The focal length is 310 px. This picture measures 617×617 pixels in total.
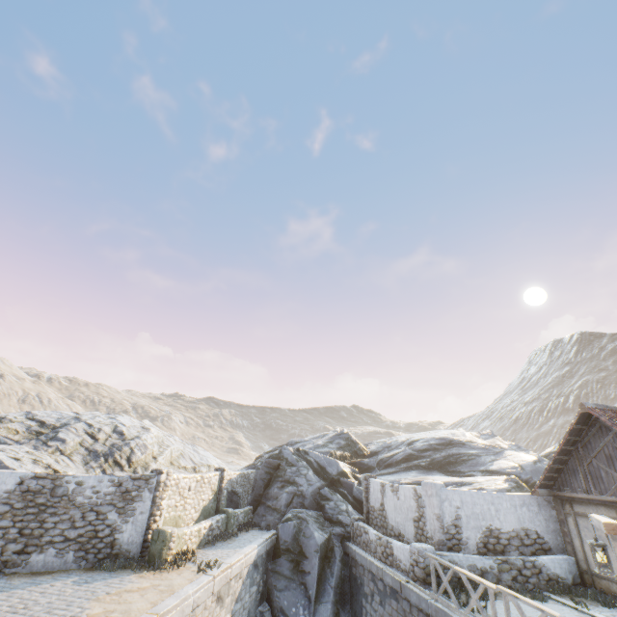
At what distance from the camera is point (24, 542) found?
1075cm

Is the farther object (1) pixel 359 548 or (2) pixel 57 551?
(1) pixel 359 548

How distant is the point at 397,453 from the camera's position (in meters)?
27.0

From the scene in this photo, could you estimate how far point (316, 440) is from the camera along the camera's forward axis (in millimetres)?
29719

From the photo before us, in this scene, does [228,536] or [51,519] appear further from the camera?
[228,536]

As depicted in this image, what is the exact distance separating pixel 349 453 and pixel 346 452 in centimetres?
44

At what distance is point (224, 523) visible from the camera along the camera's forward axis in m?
16.6

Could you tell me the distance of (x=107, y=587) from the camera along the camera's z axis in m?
9.60

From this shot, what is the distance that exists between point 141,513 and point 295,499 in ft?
30.2

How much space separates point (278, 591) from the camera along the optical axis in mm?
14859

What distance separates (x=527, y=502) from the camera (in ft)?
41.1

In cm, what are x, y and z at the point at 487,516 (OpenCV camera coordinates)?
(706, 821, 1219)

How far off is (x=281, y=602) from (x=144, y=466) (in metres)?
11.0

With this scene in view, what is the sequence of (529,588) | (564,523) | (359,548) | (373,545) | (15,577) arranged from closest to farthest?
1. (15,577)
2. (529,588)
3. (564,523)
4. (373,545)
5. (359,548)

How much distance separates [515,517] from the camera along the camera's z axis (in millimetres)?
12250

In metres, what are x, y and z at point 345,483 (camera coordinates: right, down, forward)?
(2.38, 11.24, 19.81)

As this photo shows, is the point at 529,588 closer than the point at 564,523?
Yes

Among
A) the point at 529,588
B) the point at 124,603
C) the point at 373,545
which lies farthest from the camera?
the point at 373,545

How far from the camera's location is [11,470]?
11.3 m

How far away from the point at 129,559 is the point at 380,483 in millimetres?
11512

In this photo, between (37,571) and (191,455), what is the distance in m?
15.8

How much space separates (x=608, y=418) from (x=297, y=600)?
50.1ft

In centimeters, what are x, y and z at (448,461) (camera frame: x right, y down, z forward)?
(1145, 1248, 2519)
